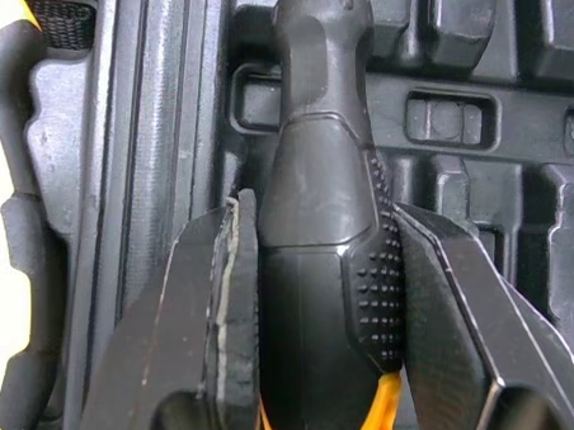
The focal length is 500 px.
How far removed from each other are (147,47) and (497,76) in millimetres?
86

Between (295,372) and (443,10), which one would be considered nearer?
(295,372)

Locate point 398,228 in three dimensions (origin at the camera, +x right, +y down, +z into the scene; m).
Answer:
(0.018, 0.002, 0.082)

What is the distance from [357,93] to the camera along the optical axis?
0.288ft

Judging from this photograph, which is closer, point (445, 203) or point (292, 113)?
point (292, 113)

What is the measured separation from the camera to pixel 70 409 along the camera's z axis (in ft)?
0.325

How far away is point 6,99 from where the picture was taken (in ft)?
0.342

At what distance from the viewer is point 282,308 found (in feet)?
0.251

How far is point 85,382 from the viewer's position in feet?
0.327

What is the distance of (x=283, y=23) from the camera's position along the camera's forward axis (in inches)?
3.58

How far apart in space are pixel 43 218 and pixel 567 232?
4.73 inches

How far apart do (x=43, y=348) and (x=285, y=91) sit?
0.236ft

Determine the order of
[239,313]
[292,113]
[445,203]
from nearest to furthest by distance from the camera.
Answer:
1. [239,313]
2. [292,113]
3. [445,203]

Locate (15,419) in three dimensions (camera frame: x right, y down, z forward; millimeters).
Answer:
(-55, 41, 102)

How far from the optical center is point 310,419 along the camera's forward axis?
77mm

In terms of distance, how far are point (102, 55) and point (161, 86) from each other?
0.014 m

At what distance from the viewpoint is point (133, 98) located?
104mm

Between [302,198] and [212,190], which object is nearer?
[302,198]

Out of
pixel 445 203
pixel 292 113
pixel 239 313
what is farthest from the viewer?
pixel 445 203

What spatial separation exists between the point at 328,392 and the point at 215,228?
30 millimetres

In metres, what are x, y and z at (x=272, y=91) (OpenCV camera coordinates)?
(-0.004, -0.029, 0.118)

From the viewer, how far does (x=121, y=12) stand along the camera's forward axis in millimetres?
104
